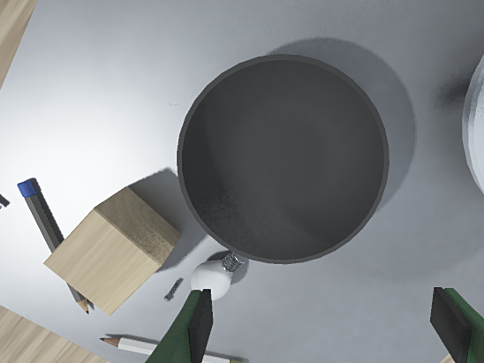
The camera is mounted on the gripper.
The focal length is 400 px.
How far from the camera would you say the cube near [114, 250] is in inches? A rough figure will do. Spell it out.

Nine inches.

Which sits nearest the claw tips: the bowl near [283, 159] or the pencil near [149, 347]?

The bowl.

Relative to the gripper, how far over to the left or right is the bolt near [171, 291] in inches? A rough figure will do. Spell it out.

Four inches to the left.

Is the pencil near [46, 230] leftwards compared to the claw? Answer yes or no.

Yes.

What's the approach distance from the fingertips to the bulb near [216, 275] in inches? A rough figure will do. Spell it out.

Six inches.

